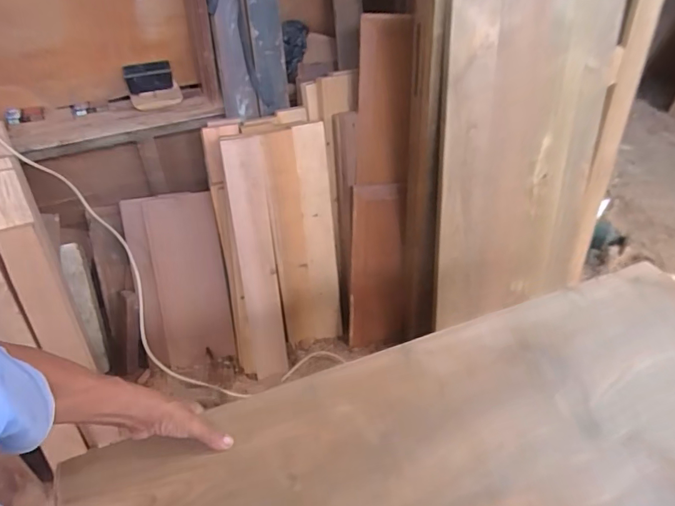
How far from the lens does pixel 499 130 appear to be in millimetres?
1251

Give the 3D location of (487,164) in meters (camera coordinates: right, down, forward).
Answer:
(0.411, -0.249, 1.295)

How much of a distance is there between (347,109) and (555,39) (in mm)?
570

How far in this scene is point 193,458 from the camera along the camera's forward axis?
0.63m

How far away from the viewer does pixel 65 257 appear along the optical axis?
144.6 centimetres

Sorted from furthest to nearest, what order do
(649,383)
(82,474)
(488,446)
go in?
(649,383) → (488,446) → (82,474)

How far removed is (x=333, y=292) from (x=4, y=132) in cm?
109.0

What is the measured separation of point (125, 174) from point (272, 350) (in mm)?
790

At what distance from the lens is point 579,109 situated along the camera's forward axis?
1353mm

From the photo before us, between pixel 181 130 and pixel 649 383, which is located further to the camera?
pixel 181 130

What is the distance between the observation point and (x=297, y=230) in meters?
1.43

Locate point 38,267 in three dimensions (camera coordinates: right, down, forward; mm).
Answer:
(-792, 36, 1159)

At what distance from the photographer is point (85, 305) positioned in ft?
4.89

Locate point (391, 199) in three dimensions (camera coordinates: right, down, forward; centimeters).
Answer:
(16.0, -16.6, 141.0)

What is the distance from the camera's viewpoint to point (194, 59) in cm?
133.0

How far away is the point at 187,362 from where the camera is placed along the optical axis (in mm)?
1558

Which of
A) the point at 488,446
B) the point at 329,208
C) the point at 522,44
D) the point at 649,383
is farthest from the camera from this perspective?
the point at 329,208

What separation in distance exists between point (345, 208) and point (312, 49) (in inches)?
20.06

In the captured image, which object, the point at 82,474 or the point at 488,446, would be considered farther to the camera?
the point at 488,446

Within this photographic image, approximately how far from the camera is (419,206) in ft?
4.50

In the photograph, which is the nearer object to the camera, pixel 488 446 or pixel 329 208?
pixel 488 446

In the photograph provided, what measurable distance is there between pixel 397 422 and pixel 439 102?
809mm

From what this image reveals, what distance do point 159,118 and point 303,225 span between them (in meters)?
0.55
